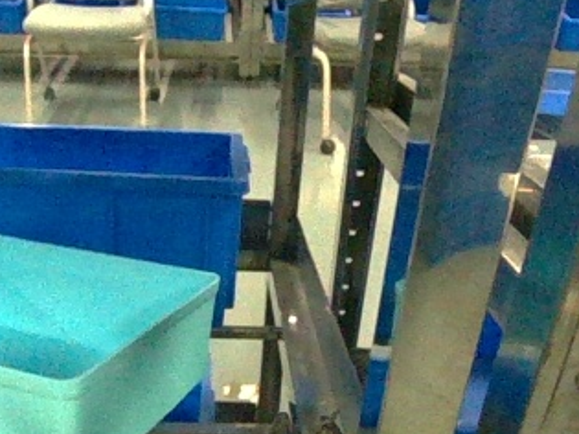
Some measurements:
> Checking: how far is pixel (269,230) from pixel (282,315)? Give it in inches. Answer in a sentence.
They're about 9.3 in apart.
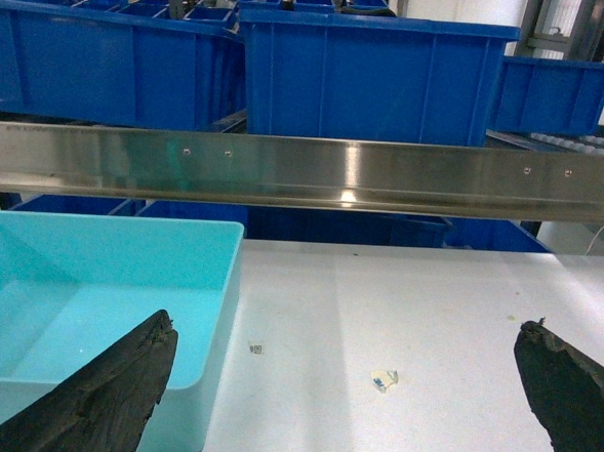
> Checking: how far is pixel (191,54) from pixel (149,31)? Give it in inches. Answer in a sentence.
They're about 2.7 in apart.
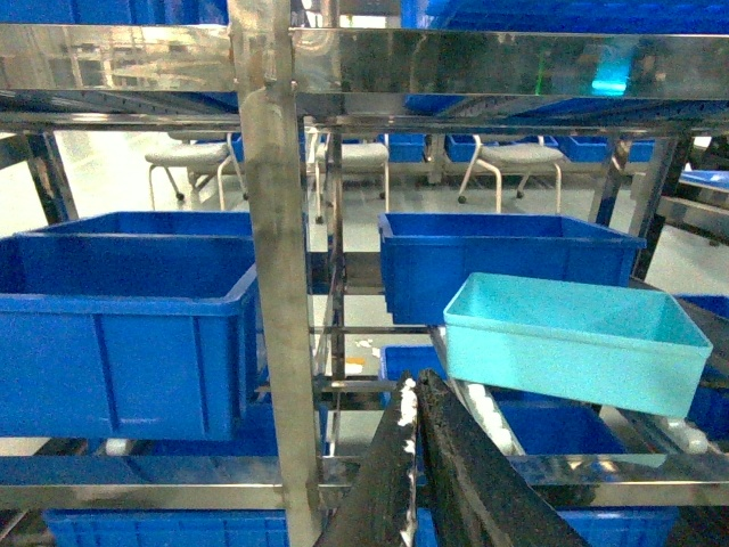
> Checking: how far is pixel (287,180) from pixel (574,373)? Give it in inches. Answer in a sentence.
They're about 18.5 in apart.
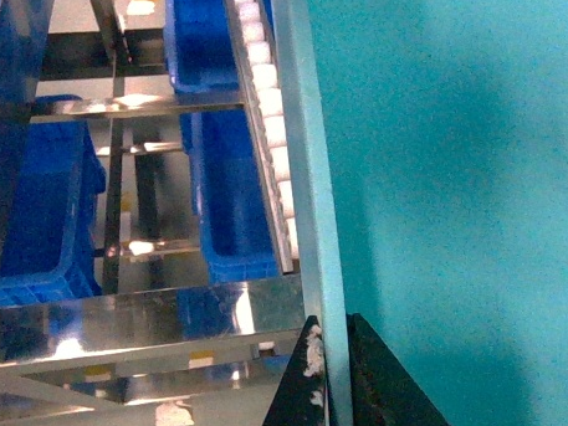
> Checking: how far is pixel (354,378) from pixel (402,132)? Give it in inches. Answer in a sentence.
They're about 5.0 in apart.
